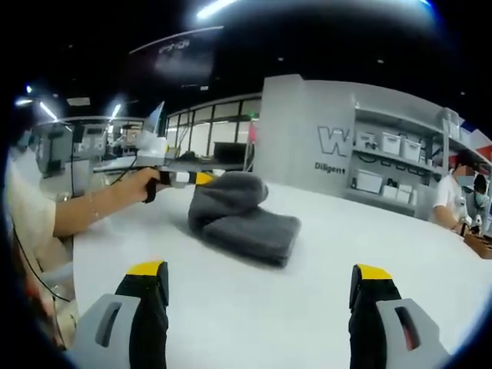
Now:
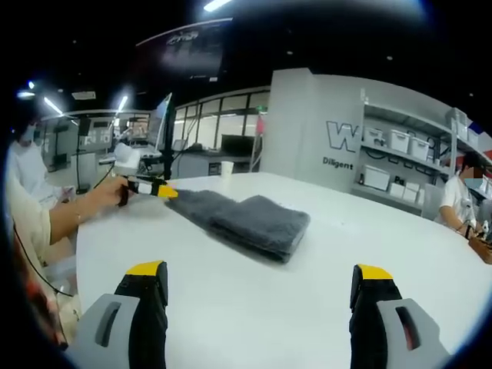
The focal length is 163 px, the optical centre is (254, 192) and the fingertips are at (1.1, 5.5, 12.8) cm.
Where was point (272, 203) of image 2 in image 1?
[265, 209]
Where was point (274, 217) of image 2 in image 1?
[267, 223]
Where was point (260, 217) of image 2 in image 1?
[253, 223]
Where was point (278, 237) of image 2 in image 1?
[273, 242]
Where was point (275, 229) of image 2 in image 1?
[269, 234]
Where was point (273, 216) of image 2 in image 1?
[266, 222]
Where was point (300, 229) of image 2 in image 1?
[293, 234]
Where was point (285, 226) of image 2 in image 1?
[279, 231]
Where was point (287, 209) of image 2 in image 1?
[279, 215]
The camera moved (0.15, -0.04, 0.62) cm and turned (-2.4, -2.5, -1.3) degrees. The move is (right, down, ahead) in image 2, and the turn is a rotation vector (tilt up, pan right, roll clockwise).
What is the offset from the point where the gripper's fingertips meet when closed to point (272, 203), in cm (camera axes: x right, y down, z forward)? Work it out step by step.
Same point in image 1: (265, 209)
Lens distortion: small
With the camera's turn undone = (265, 209) rotated by (2.4, 2.5, 1.3) degrees = (272, 203)
Shift in x = 272 − 272 = 0 px, too small to triangulate
Depth by eye ≈ 38.9 cm
Right of the camera = (x − centre x) × depth ÷ focal length = (272 − 254) × 38.9 ÷ 163 = 4.3 cm
Down from the camera = (y − centre y) × depth ÷ focal length = (203 − 192) × 38.9 ÷ 163 = 2.6 cm
Offset = (right, down, depth) − fingertips = (4.3, 2.6, 38.9) − (1.1, 5.5, 12.8) = (3.2, -2.9, 26.1) cm
If I closed now, would that point be between the fingertips? no
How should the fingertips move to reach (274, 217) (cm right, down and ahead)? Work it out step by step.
Same point in image 1: (267, 223)
Lens distortion: small
With the camera's turn undone = (267, 223) rotated by (2.4, 2.5, 1.3) degrees = (273, 216)
Shift in x = 273 − 274 = -1 px, too small to triangulate
Depth by eye ≈ 33.8 cm
Right of the camera ≈ 4.3 cm
Down from the camera ≈ 5.4 cm
Offset = (right, down, depth) − fingertips = (4.3, 5.4, 33.8) − (1.1, 5.5, 12.8) = (3.2, -0.1, 21.0) cm
If I closed now, would that point be between the fingertips? no
